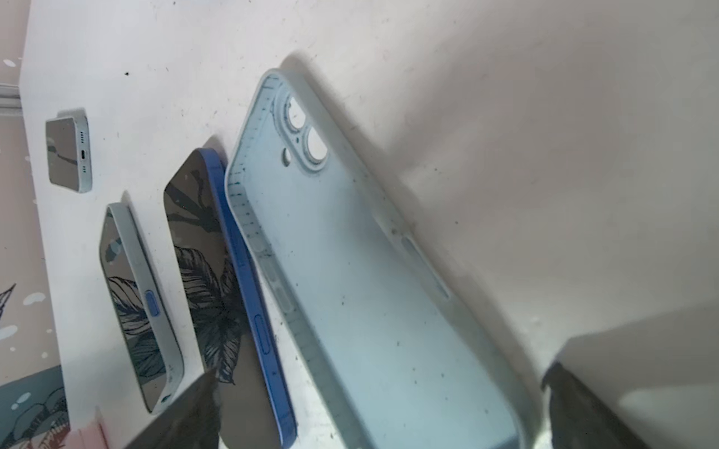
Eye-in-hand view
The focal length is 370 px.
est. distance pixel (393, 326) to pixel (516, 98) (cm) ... 8.3
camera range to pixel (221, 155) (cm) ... 21.0
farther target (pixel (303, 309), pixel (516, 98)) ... pixel (303, 309)
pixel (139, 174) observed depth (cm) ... 30.1
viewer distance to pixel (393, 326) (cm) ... 13.7
